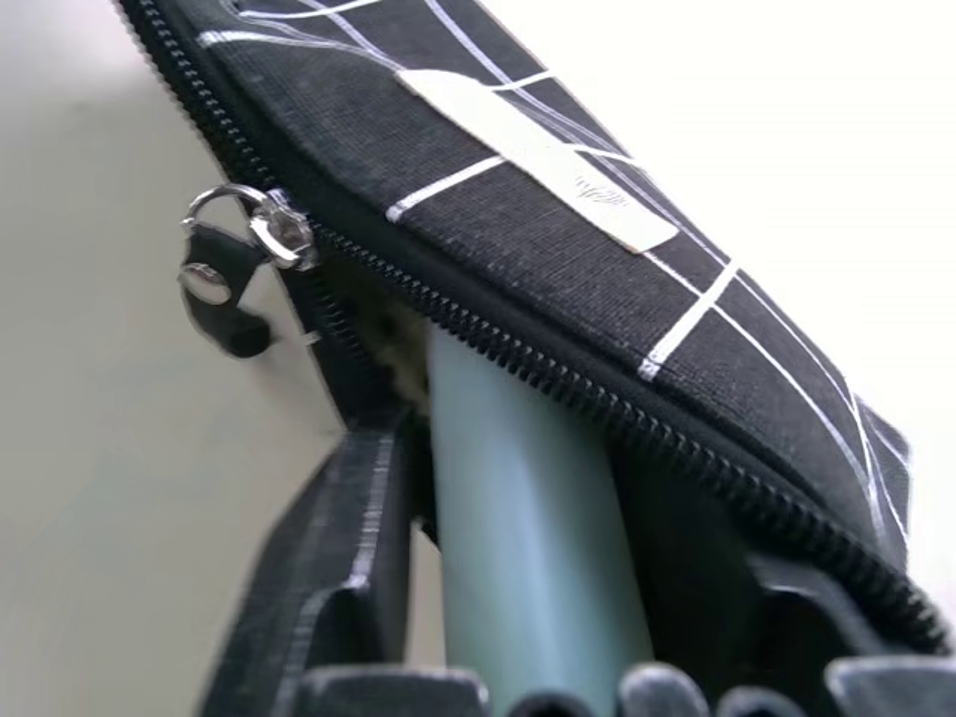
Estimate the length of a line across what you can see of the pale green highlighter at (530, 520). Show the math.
Real span ≈ 2.3 cm
Edge pixels: (438, 526), (620, 515)
Span in the image = √((620 − 438)² + (526 − 515)²) = 182 px
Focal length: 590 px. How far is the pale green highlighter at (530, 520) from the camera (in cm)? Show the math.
Depth = focal length × real span / span in the image = 590 × 2.3 / 182 = 7.5 cm
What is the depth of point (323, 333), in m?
0.089
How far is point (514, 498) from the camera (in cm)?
7.2
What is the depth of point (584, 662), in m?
0.065
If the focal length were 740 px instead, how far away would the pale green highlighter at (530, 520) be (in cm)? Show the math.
Depth = focal length × real span / span in the image = 740 × 2.3 / 182 = 9.4 cm
